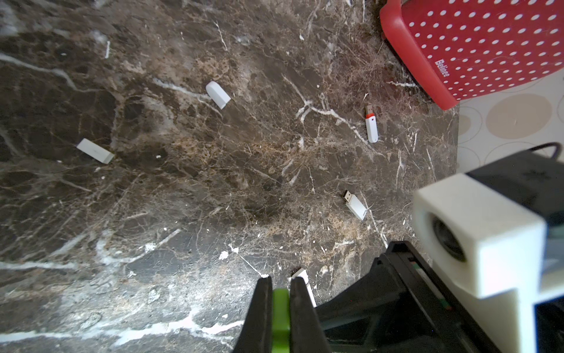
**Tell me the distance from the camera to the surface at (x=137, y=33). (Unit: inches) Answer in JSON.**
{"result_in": 6.2}

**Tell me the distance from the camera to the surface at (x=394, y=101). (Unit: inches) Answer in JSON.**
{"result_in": 14.2}

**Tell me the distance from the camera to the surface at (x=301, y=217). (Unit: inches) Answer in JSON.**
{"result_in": 9.8}

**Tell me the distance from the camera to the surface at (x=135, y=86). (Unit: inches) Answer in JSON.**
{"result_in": 6.2}

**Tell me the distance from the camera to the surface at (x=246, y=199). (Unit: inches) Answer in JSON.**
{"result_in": 8.2}

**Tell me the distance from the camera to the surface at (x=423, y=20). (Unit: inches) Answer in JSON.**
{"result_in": 11.3}

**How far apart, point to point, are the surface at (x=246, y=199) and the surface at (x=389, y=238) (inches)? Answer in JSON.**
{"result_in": 11.4}

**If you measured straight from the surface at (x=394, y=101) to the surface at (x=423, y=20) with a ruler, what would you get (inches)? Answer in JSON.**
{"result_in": 4.4}

